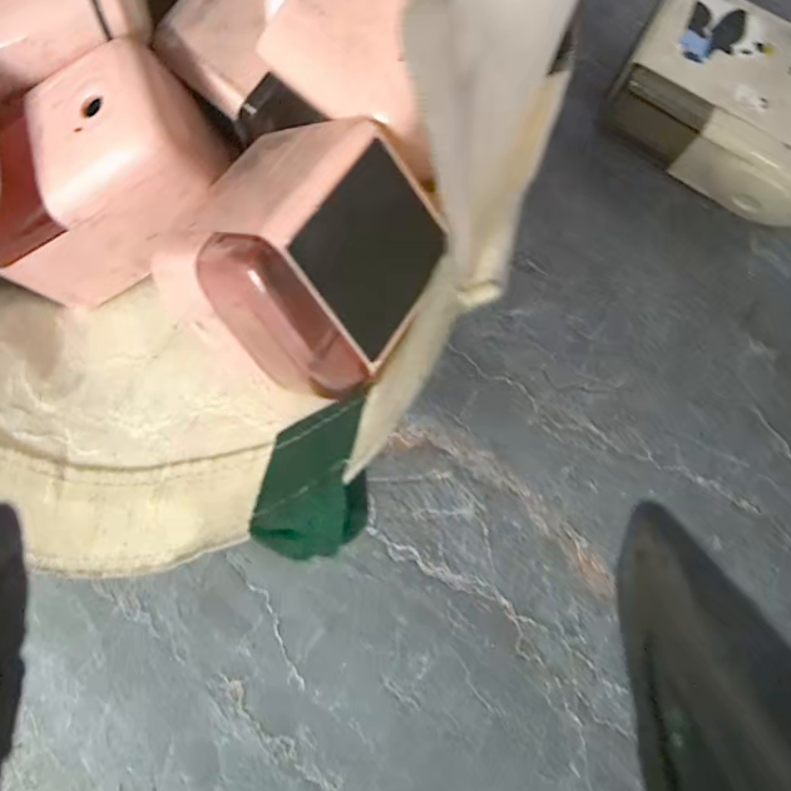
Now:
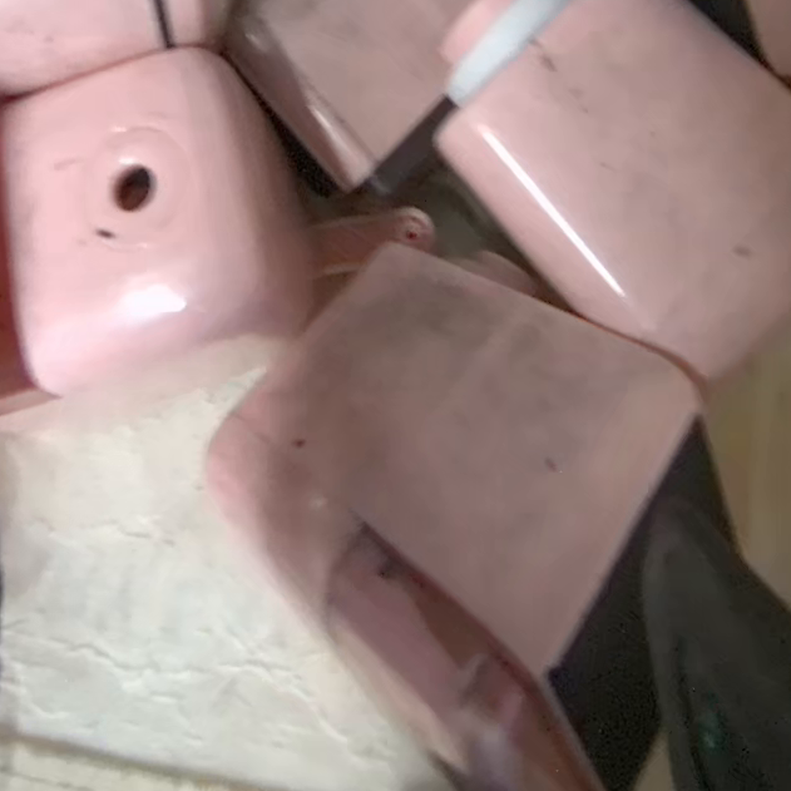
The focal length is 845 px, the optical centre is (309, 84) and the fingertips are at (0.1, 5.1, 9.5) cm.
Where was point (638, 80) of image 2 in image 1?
out of view
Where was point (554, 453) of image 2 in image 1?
[306, 170]
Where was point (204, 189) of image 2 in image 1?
[127, 98]
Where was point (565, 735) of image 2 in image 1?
[319, 303]
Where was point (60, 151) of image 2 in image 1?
[54, 99]
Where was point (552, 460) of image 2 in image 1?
[305, 173]
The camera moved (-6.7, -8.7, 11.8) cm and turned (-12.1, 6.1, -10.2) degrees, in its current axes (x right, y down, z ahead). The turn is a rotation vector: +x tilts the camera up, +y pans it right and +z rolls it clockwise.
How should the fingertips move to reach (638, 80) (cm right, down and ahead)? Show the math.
Match in image 1: out of view, so can't triangulate
Estimated depth ~ 15.6 cm
Right of the camera = (x - centre x) * depth / focal length = (638 - 309) * 15.6 / 845 = 6.1 cm
Down from the camera = (y - centre y) * depth / focal length = (80 - 84) * 15.6 / 845 = -0.1 cm
Offset = (right, down, depth) - fingertips = (6.1, -0.1, 15.6) - (0.1, 5.1, 9.5) = (6.0, -5.2, 6.1) cm
Would closing now pinch that exact spot? no
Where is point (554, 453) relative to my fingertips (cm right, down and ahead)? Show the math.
Match in image 1: (306, 170)
Lens distortion: small
Without the rotation = (306, 170) rotated by (12.1, -6.1, 10.2) degrees = (216, -18)
Parallax in y = -18 - 453 = -471 px
Pixels from centre = -18 - 84 = -102 px
Depth = (focal length * move down - pixels from centre * move ahead) / parallax = (845 * (-8.7) - (-102) * 11.8) / (-471) = (-7351.5 - (-1203.6)) / (-471) = -6147.9 / (-471) = 13.1 cm
Right of the camera ~ 3.8 cm
Down from the camera ~ 5.3 cm
Offset = (right, down, depth) - fingertips = (3.8, 5.3, 13.1) - (0.1, 5.1, 9.5) = (3.7, 0.2, 3.6) cm
Would closing now pinch that exact spot? no
